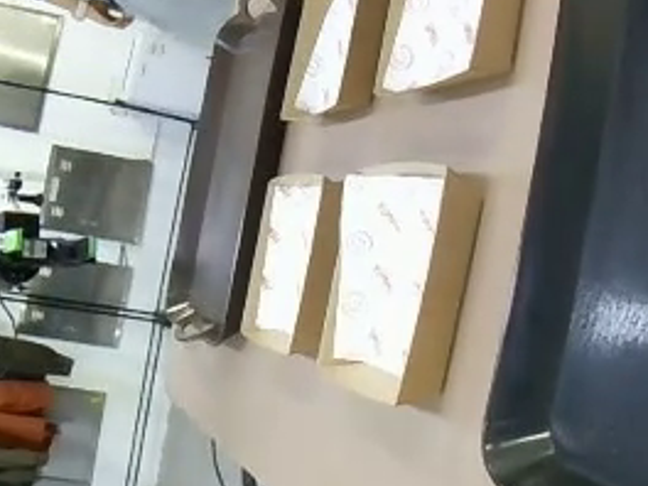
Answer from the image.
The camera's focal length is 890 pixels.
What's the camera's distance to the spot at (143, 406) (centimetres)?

Approximately 411.2 centimetres.

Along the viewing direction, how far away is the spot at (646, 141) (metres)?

Estimated at 0.389 metres.

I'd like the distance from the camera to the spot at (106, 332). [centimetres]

Looks like 406.1 centimetres.

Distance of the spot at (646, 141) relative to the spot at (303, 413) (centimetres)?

Around 40.3 centimetres, point to point.

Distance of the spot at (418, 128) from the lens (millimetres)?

620 millimetres or so.

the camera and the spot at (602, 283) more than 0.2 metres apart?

yes

